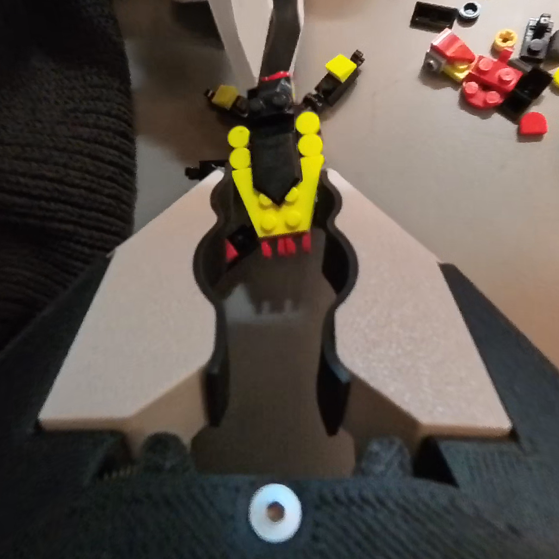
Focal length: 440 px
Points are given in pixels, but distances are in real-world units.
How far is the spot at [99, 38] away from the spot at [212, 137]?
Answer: 6.3 centimetres
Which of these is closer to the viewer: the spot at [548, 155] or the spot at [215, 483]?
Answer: the spot at [215, 483]
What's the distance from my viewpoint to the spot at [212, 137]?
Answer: 17.3 centimetres
